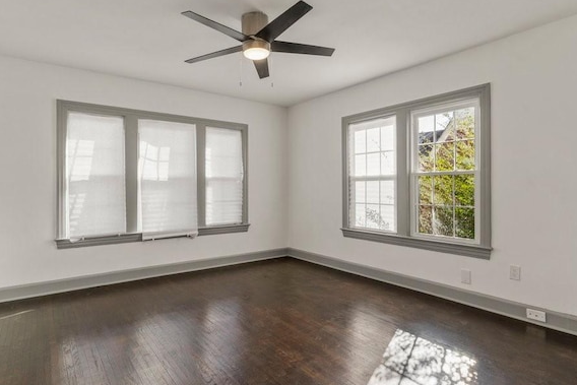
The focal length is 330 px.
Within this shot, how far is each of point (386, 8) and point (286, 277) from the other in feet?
11.2

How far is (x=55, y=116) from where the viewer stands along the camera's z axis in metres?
3.84

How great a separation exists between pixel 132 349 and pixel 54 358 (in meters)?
0.54

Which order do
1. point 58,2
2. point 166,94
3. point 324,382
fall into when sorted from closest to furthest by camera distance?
point 324,382
point 58,2
point 166,94

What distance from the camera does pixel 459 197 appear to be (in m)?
3.66

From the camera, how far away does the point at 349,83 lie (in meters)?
4.65

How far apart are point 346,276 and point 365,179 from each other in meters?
1.40

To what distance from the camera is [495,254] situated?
3308mm

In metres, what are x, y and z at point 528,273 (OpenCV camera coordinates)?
(2.21, 0.75, 3.08)

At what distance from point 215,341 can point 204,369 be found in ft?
1.31

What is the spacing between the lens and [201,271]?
488cm

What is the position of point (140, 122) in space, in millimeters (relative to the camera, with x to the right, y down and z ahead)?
(-2021, -960, 4435)

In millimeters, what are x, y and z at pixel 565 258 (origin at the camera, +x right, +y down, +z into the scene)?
(2372, 564, 2874)

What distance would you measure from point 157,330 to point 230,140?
10.5 ft

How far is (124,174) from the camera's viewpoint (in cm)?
430

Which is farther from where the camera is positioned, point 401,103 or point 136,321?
point 401,103

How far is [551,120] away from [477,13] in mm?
1140

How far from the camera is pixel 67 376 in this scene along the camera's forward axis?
2.18 meters

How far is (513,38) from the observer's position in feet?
10.3

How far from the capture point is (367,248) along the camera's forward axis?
4601 mm

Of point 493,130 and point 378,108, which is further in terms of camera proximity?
point 378,108

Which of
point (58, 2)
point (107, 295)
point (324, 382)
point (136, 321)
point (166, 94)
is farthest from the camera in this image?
point (166, 94)

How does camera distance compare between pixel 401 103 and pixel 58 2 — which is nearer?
pixel 58 2
